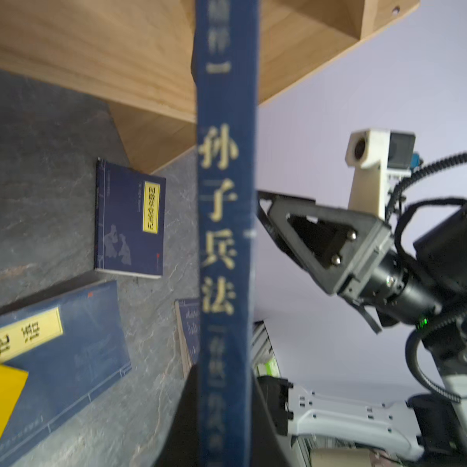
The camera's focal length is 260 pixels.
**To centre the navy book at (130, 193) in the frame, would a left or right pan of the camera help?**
left

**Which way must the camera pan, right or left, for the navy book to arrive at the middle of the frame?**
left

